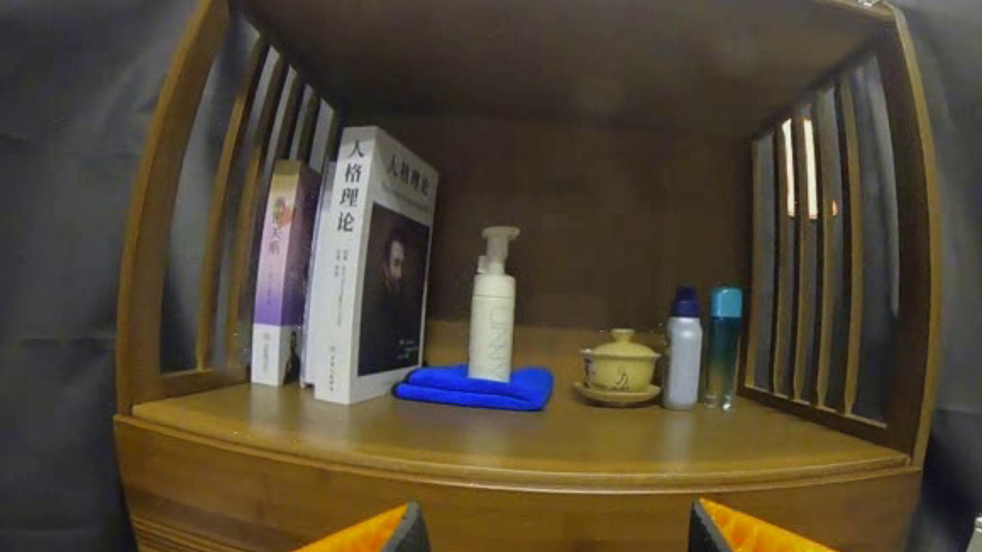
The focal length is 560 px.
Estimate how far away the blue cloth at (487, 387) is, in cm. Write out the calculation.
Physical size ≈ 14.2 cm
Endpoints: (400, 383), (552, 390)
Size in the image = √((552 − 400)² + (390 − 383)²) = 152 px
Depth = focal length × physical size ÷ size in the image = 560 × 14.2 ÷ 152 = 52.3 cm
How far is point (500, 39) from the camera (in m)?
0.46
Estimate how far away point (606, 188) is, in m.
0.67
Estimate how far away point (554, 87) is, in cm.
55.6
